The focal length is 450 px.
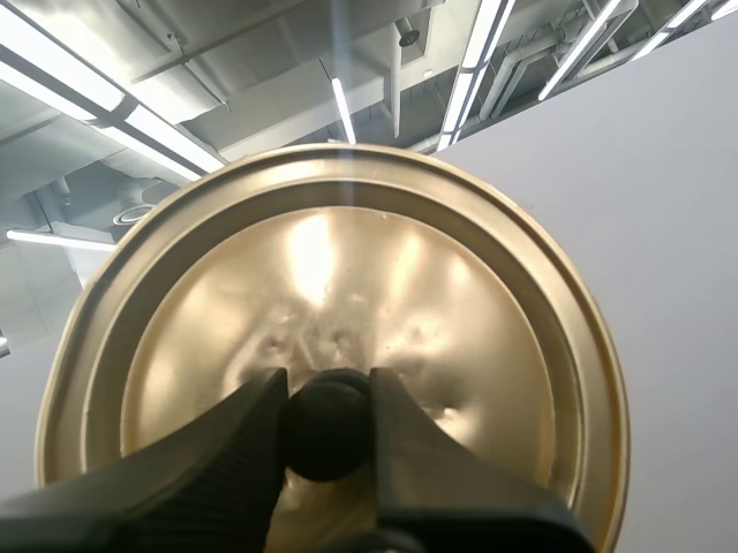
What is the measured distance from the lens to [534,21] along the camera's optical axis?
2934 millimetres

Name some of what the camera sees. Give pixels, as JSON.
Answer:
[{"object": "lid", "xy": [346, 277]}]

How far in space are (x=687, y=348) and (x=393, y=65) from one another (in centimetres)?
300.1

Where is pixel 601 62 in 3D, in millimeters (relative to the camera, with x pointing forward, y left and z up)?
(3582, -1807, 1718)

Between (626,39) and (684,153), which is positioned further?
(626,39)

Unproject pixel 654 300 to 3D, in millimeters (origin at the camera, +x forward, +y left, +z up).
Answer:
(362, -226, -20)

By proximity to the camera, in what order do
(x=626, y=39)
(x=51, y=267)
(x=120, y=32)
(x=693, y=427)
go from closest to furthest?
(x=693, y=427), (x=120, y=32), (x=51, y=267), (x=626, y=39)

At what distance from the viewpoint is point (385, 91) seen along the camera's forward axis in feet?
10.72

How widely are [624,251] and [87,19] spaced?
2.25 m

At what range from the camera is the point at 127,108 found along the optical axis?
53.41 inches

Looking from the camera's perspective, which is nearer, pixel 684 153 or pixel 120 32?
pixel 684 153

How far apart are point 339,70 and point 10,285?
2.53 metres

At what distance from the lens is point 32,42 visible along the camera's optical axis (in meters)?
1.00

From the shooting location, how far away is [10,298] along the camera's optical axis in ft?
9.40

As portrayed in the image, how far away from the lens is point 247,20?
2.09m

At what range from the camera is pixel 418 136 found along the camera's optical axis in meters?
3.88

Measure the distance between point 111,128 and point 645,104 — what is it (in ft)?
4.92

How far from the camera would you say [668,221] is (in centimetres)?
37.0
